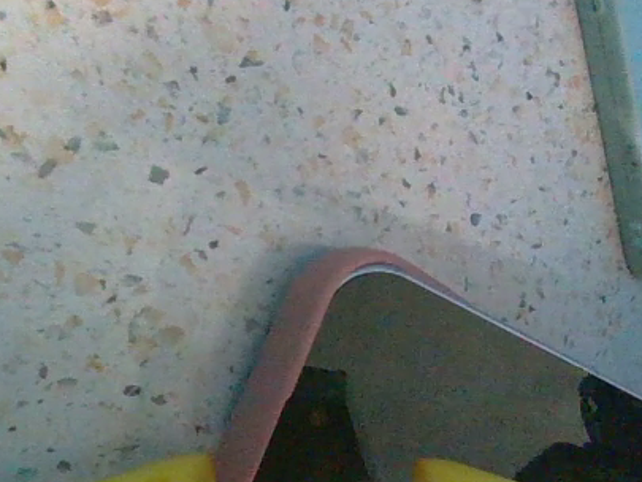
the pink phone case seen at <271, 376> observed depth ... 9.8cm
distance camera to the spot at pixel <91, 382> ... 9.0cm
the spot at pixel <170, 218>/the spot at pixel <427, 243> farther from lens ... the spot at pixel <427, 243>
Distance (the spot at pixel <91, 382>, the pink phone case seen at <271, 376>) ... 2.8cm
